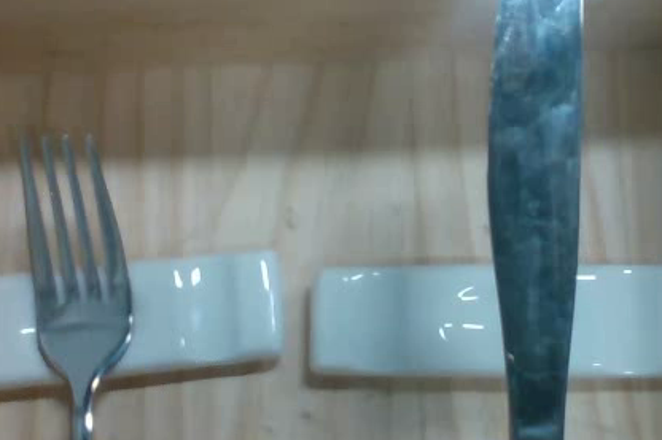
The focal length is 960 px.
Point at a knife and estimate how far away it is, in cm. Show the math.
Location: (535, 124)
Endpoints: (492, 233), (577, 234)
Span in the image = sqrt((577 - 492)^2 + (234 - 233)^2) = 85 px
Physical span: about 1.4 cm
Distance from the camera = focal length * physical span / span in the image = 960 * 1.4 / 85 = 15.8 cm
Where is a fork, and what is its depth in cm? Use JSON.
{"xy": [81, 310], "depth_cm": 27.3}
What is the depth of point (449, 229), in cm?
29.0
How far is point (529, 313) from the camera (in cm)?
16.9
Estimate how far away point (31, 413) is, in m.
0.280
